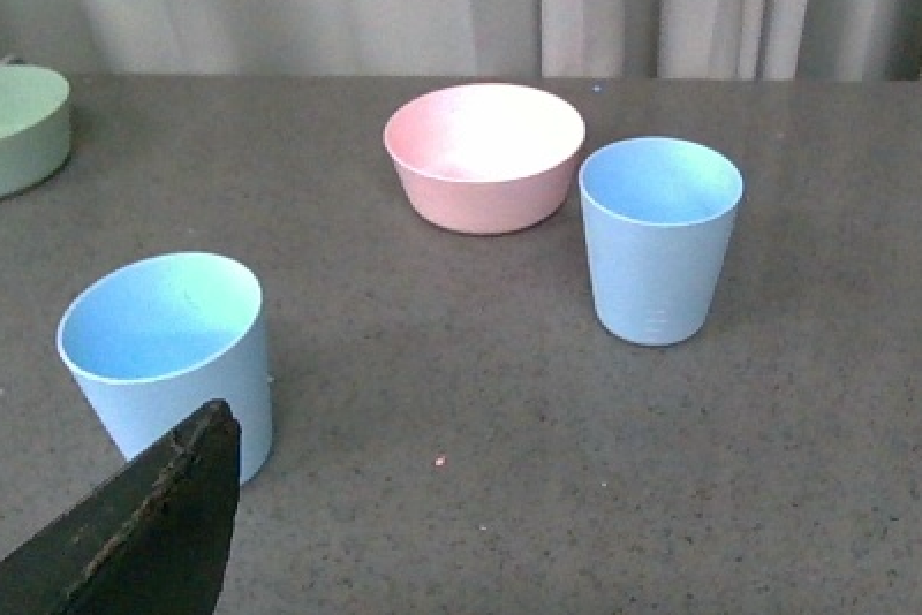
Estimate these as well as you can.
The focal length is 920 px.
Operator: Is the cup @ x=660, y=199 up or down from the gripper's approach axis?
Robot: The gripper should go down.
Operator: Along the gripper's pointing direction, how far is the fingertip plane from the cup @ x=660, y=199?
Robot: That'd be 340 millimetres.
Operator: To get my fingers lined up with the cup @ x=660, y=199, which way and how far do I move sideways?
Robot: Should be 53 millimetres to the right.
